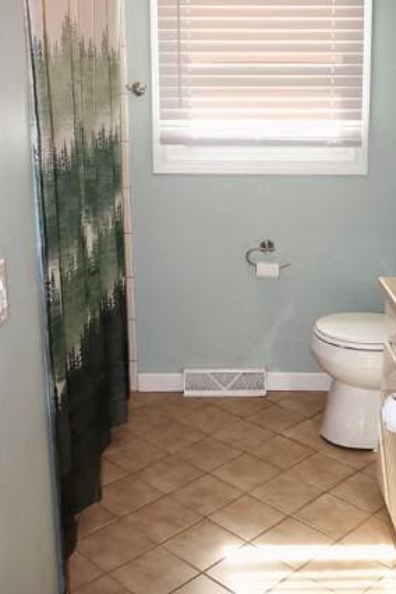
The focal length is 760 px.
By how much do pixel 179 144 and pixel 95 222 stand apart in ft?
2.81

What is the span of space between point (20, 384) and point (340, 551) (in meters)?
1.31

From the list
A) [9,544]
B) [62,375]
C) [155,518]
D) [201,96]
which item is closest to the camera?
[9,544]

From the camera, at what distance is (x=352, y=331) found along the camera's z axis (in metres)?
3.00

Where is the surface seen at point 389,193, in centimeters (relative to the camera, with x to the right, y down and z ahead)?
(88, -48, 345)

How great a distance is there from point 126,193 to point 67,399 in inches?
55.0

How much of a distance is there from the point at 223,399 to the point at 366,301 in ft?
2.67

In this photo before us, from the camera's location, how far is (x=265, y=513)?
8.90ft

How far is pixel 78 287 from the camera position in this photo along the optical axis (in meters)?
2.44

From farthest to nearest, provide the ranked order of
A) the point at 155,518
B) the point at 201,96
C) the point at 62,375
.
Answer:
1. the point at 201,96
2. the point at 155,518
3. the point at 62,375

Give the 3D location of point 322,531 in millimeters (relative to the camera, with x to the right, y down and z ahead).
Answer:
(420, 784, 2606)

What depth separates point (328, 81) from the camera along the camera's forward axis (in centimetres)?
331

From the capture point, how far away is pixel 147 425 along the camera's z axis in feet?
11.1

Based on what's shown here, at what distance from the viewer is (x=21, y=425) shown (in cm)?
175

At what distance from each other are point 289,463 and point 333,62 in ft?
5.67

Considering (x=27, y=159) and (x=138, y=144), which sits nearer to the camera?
(x=27, y=159)

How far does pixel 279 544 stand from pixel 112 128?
5.49 feet

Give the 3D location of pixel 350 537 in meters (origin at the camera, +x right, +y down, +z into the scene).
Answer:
(0.51, 0.79, 2.57)

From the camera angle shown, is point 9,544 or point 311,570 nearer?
point 9,544

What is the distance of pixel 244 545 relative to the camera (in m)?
2.54

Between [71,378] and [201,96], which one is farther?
[201,96]

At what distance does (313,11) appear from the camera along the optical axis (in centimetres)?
323

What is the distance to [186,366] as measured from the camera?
368cm
